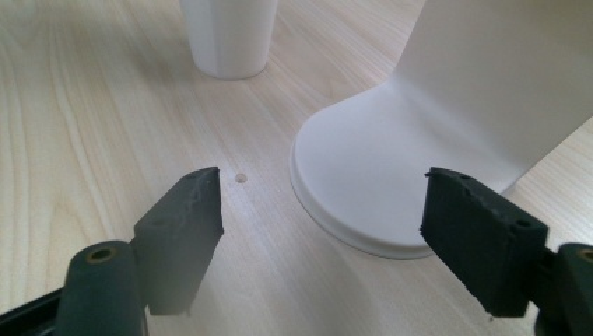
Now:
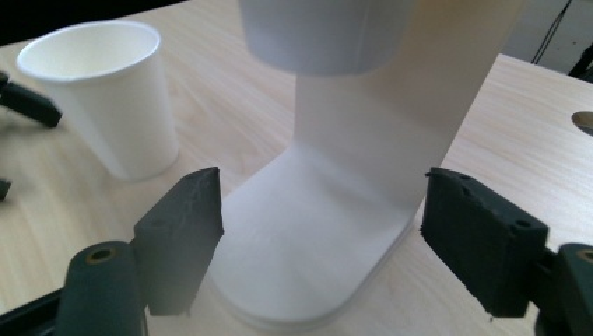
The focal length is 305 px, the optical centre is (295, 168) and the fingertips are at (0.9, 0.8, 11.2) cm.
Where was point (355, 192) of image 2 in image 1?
[459, 137]
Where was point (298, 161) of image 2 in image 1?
[396, 96]
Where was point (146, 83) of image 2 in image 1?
out of view
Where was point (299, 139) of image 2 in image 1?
[404, 72]
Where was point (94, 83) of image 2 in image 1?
out of view
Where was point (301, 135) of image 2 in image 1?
[406, 70]
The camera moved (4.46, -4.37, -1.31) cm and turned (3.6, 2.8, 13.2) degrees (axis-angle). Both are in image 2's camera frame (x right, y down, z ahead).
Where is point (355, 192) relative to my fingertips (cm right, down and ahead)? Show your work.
In image 1: (459, 137)
Lens distortion: small
Corrected for the turn = (459, 137) rotated by (-3.6, -2.8, -13.2) degrees = (430, 123)
Parallax in x = 430 - 355 = 75 px
Pixels from centre = 430 - 295 = 135 px
Depth = (focal length * move right - pixels from centre * move ahead) / parallax = (305 * 4.46 - 135 * (-1.31)) / 75 = (1360.3 - (-176.85)) / 75 = 1537.15 / 75 = 20.5 cm
Right of the camera = (x - centre x) * depth / focal length = (355 - 295) * 20.5 / 305 = 4.0 cm
Down from the camera = (y - centre y) * depth / focal length = (192 - 168) * 20.5 / 305 = 1.6 cm
From the fingertips = (right, down, depth) - fingertips = (4.0, 1.6, 20.5) - (0.9, 0.8, 11.2) = (3.1, 0.8, 9.3) cm
Would the fingertips close on that exact spot? no
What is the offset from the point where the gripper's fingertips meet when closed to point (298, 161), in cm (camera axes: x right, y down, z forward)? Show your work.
In image 1: (396, 96)
Lens distortion: small
Corrected for the turn = (396, 96) rotated by (-3.6, -2.8, -13.2) degrees = (362, 98)
Parallax in x = 362 - 298 = 64 px
Pixels from centre = 362 - 295 = 67 px
Depth = (focal length * move right - pixels from centre * move ahead) / parallax = (305 * 4.46 - 67 * (-1.31)) / 64 = (1360.3 - (-87.77)) / 64 = 1448.07 / 64 = 22.6 cm
Right of the camera = (x - centre x) * depth / focal length = (298 - 295) * 22.6 / 305 = 0.2 cm
Down from the camera = (y - centre y) * depth / focal length = (161 - 168) * 22.6 / 305 = -0.5 cm
From the fingertips = (right, down, depth) - fingertips = (0.2, -0.5, 22.6) - (0.9, 0.8, 11.2) = (-0.7, -1.3, 11.4) cm
Would the fingertips close on that exact spot? no
